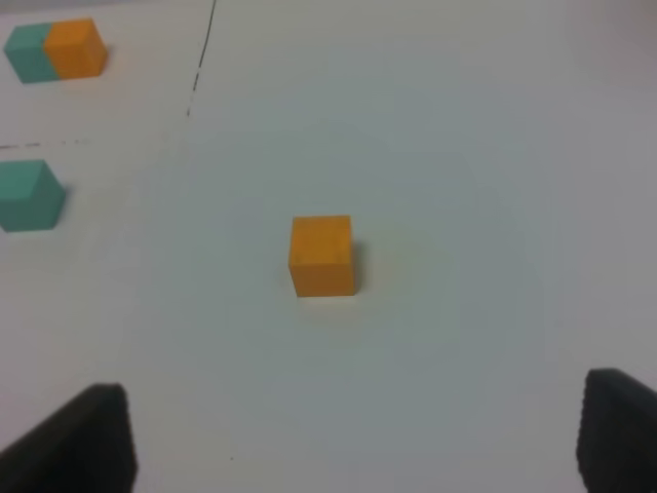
Would a 20 cm advance of the TCP along its approach vector fall short of the teal cube at pixel column 30, row 194?
Yep.
How far do the fingertips need to slide left or right to match up with the teal cube at pixel column 30, row 194? Give it in cm. No need to be exact. Digits only. Use signs: + is right.
-22
Please find the distance between the orange cube at pixel column 323, row 256 and the gripper's fingertips. Give it in cm. No need to be exact. Digits only.
29
